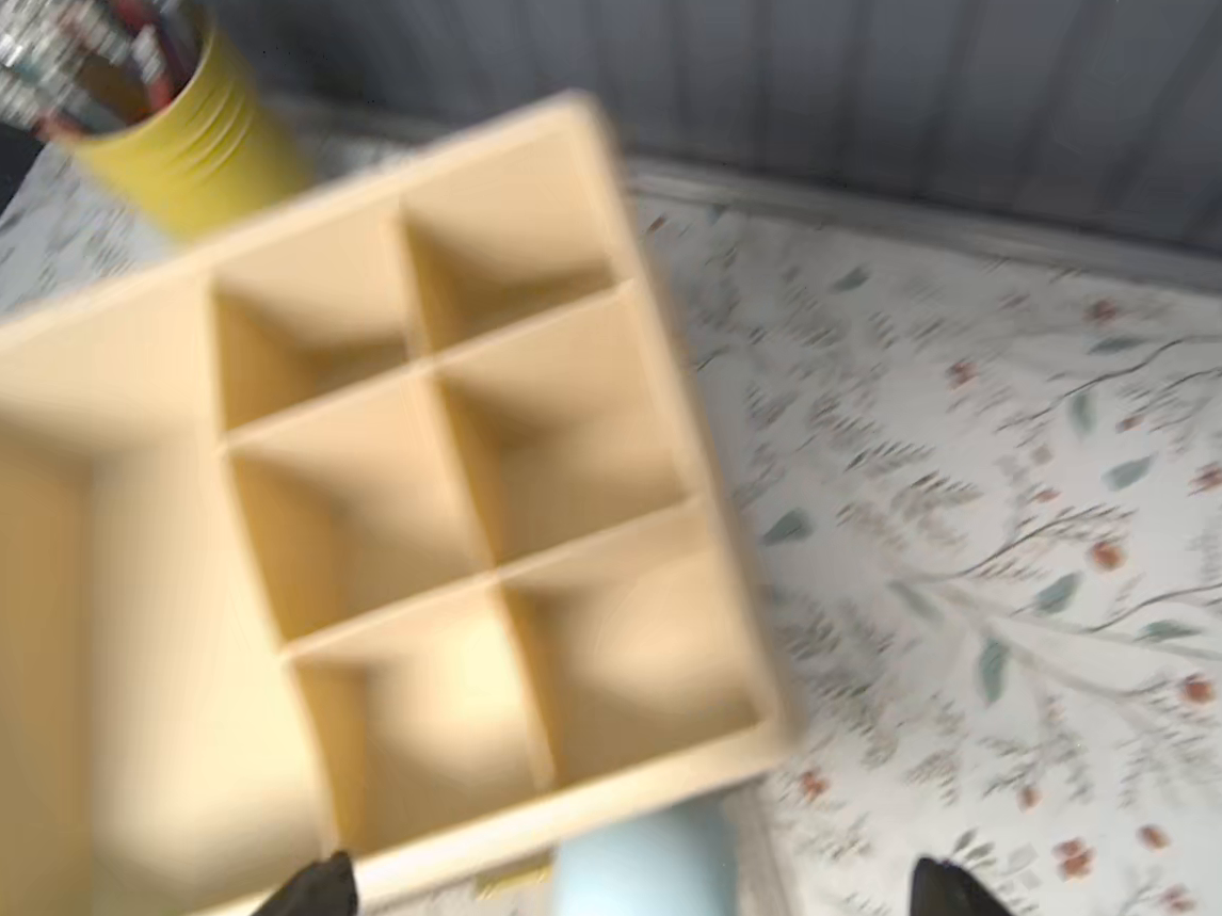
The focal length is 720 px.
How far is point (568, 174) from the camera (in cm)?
19.5
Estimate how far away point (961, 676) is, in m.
0.389
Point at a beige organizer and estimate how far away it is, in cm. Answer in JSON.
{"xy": [320, 572], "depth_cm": 20.3}
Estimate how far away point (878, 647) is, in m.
0.401
